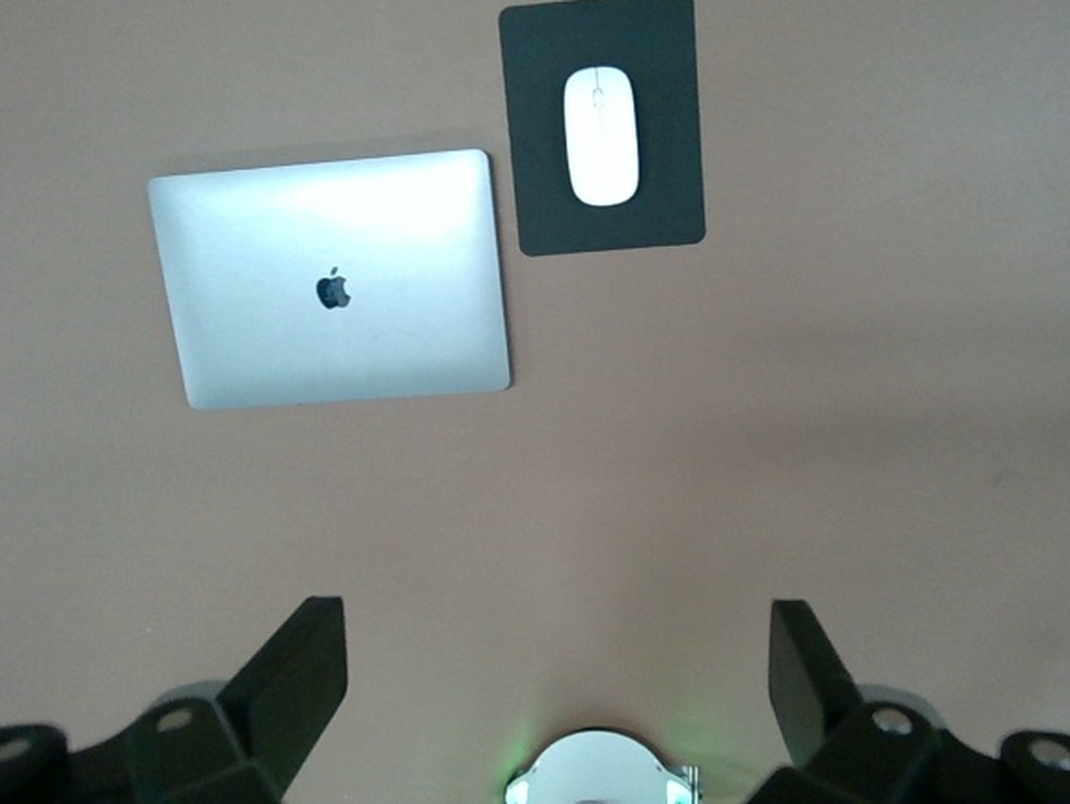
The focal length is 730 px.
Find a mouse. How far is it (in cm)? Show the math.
Position in the image: (599, 94)
Edges: (596, 68), (606, 205)
Size in pixels = sqrt((606 - 596)^2 + (205 - 68)^2) = 137 px
Physical size: about 11.2 cm
Depth = focal length * physical size / size in pixels = 730 * 11.2 / 137 = 59.7 cm
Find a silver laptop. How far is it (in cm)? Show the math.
Position in the image: (342, 280)
Edges: (168, 298), (498, 268)
Size in pixels = sqrt((498 - 168)^2 + (298 - 268)^2) = 331 px
Physical size: about 30.4 cm
Depth = focal length * physical size / size in pixels = 730 * 30.4 / 331 = 67.0 cm
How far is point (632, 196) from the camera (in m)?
0.63
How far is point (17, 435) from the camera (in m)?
0.68
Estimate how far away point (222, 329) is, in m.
0.65
